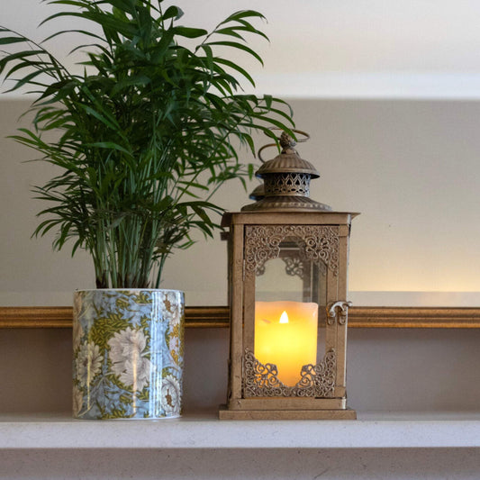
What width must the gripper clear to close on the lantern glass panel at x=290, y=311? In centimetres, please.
approx. 7.6 cm

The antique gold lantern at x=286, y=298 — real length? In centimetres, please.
approx. 31.2 cm

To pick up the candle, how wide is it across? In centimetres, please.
approx. 6.9 cm

